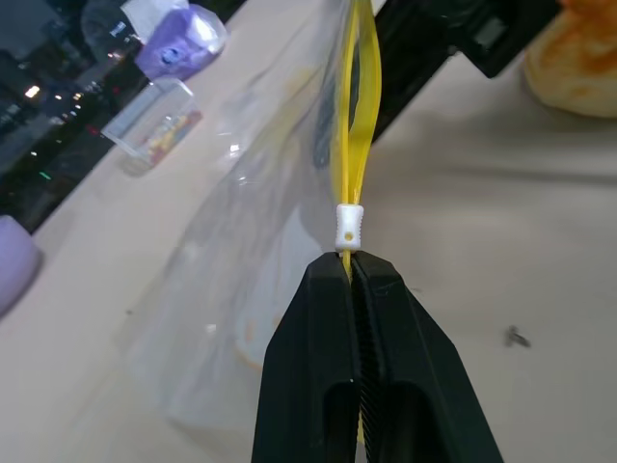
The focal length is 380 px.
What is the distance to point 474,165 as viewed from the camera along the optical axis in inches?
7.04

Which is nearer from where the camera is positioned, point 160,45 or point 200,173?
point 200,173

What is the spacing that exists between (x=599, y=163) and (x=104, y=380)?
0.894ft

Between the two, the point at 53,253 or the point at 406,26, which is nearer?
the point at 406,26

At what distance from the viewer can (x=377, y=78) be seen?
4.62 inches

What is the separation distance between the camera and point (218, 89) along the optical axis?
0.465 metres

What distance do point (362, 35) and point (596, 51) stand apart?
10.1 cm

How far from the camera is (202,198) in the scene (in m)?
0.304

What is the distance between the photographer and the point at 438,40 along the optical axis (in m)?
0.132

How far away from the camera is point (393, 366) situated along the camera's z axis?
61 mm

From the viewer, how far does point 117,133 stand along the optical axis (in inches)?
17.95

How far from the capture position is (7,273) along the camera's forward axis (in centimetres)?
37.0

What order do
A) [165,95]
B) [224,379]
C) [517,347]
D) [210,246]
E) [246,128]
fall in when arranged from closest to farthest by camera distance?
[517,347], [224,379], [210,246], [246,128], [165,95]

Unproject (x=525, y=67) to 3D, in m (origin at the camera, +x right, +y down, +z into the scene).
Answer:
(0.103, -0.079, 0.179)

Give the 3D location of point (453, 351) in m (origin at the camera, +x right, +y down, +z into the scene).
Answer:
(0.025, 0.021, 0.066)

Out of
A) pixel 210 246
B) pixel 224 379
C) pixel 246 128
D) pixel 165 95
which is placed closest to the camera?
pixel 224 379

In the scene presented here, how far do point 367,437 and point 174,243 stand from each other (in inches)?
9.49

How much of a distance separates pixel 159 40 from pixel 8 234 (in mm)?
338

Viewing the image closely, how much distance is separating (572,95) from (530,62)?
2.7 centimetres

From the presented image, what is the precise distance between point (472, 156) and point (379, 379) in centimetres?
15.2

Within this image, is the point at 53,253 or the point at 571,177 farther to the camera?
the point at 53,253

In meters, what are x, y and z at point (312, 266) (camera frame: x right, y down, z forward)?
(0.001, 0.008, 0.086)

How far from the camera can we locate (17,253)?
0.379 meters
